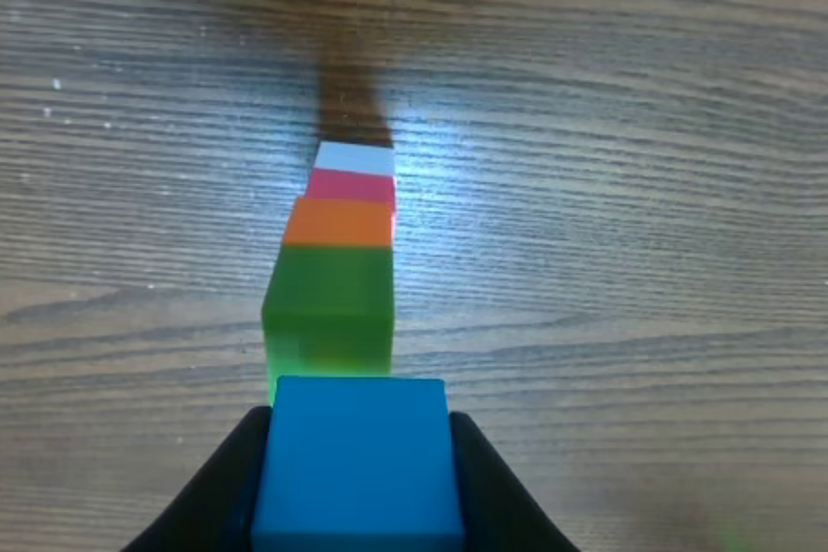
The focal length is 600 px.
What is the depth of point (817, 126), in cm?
19.8
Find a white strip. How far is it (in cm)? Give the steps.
Pixel: (346, 157)
Endpoints: (318, 154), (394, 162)
Size in the image = √((394 − 318)² + (162 − 154)²) = 76 px
True size ≈ 2.5 cm
Depth = focal length × true size / size in the image = 600 × 2.5 / 76 = 19.7 cm
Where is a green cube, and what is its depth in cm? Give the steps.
Pixel: (330, 288)
Endpoints: (262, 321), (392, 321)
Size in the image = 392 − 262 = 130 px
True size ≈ 2.6 cm
Depth = focal length × true size / size in the image = 600 × 2.6 / 130 = 12.0 cm
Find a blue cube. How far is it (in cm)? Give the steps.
Pixel: (359, 512)
Endpoints: (262, 477), (454, 477)
Size in the image = 454 − 262 = 192 px
True size ≈ 2.4 cm
Depth = focal length × true size / size in the image = 600 × 2.4 / 192 = 7.5 cm
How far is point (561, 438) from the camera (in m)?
0.266
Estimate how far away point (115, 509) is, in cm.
29.7
